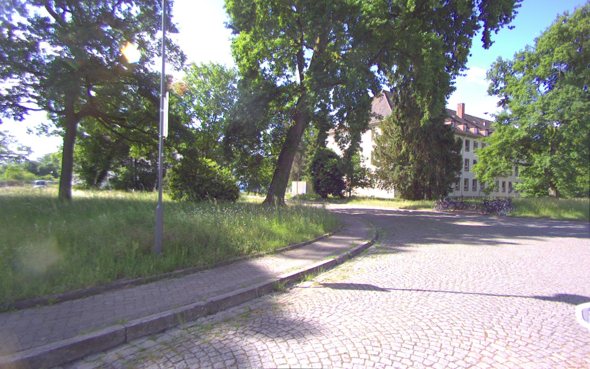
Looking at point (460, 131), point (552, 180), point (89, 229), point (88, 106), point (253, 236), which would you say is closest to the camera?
point (89, 229)

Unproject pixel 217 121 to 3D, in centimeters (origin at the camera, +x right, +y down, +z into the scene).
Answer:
(-971, -768, 3694)

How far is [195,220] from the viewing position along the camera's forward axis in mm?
7183

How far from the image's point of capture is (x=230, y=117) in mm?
16792

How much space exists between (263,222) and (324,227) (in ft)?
8.97

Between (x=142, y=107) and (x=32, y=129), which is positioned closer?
(x=142, y=107)

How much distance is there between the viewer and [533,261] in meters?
6.66

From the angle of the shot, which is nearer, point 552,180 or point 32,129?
point 552,180

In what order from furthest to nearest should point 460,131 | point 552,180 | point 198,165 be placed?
point 460,131, point 552,180, point 198,165

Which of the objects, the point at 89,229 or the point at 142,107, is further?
the point at 142,107

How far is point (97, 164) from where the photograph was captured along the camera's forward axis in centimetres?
3981

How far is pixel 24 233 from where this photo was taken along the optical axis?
492 cm

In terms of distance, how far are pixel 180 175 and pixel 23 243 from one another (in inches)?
766

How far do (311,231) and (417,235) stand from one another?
4.02 metres

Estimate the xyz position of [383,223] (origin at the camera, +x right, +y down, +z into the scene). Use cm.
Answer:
(405, 166, 1424)

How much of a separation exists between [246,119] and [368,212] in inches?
411

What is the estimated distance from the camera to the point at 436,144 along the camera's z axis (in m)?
32.0

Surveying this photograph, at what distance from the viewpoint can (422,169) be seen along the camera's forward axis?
30.5 m

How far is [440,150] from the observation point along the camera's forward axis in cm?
3094

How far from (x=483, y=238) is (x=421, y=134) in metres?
22.9

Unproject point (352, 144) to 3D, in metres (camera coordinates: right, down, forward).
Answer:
(2.36, -1.70, 12.83)

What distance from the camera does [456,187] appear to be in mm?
54769

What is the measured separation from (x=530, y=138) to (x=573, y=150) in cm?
603
